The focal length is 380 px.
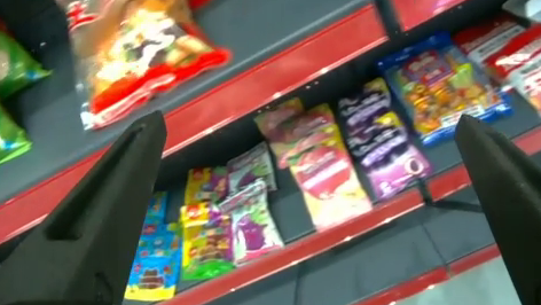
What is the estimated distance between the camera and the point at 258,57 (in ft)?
1.249

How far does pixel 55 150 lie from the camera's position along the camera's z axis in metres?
0.452

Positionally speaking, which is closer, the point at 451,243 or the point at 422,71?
the point at 422,71

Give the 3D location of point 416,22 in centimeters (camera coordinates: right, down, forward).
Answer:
(14.5, -12.9, 36.8)

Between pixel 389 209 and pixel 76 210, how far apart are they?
0.660 m

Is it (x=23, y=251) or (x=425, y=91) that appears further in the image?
(x=425, y=91)

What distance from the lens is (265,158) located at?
82.9 cm

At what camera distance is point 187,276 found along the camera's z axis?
0.756 metres

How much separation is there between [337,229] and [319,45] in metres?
0.427

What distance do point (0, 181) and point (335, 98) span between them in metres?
0.615

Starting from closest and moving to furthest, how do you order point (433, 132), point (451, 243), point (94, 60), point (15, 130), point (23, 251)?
point (23, 251)
point (94, 60)
point (15, 130)
point (433, 132)
point (451, 243)

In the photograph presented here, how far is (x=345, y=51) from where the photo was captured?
0.370 meters

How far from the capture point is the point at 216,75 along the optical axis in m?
0.389

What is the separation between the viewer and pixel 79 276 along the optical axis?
7.6cm

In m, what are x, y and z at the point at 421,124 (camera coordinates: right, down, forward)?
(0.281, -0.051, 0.694)

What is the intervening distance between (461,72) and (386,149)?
0.210 metres

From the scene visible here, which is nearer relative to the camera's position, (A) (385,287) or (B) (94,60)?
(B) (94,60)

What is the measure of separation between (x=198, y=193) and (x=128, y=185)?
29.92 inches

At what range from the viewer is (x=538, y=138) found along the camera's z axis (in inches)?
25.25

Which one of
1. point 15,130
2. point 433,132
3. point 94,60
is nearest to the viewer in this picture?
point 94,60

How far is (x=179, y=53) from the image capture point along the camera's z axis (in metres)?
0.394

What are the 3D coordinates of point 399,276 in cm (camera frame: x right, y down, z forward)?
(33.0, 31.9, 96.3)

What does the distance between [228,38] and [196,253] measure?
49.0cm
